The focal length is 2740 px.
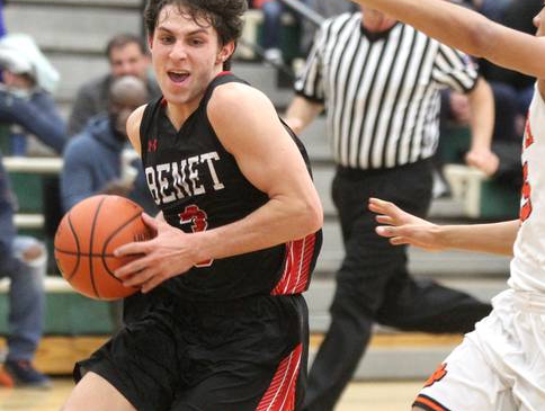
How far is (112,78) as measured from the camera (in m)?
15.6

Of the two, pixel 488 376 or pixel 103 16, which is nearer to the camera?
pixel 488 376

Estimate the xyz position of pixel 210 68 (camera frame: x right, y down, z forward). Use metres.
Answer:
(-0.16, -0.34, 6.89)

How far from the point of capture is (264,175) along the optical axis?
266 inches

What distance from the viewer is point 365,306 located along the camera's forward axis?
37.1ft

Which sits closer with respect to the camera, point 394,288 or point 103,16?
point 394,288

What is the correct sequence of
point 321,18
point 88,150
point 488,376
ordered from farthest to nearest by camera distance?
point 321,18
point 88,150
point 488,376

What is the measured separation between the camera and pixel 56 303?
48.8 ft

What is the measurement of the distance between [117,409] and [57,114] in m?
9.57

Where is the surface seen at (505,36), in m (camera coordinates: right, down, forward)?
(0.49, -0.36, 5.82)

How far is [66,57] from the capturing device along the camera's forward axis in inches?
704

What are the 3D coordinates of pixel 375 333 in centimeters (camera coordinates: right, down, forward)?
(59, 74, 1579)

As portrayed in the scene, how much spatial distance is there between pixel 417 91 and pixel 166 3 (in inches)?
192

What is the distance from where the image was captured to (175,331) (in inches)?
276

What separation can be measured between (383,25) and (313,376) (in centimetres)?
155

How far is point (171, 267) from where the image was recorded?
21.8 feet

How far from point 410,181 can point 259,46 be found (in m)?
7.23

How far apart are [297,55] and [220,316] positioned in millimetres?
11892

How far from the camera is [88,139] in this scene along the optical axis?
584 inches

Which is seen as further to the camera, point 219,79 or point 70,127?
point 70,127

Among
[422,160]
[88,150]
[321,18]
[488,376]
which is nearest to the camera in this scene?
[488,376]

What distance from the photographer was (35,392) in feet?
45.5

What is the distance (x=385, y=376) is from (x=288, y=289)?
8520 mm
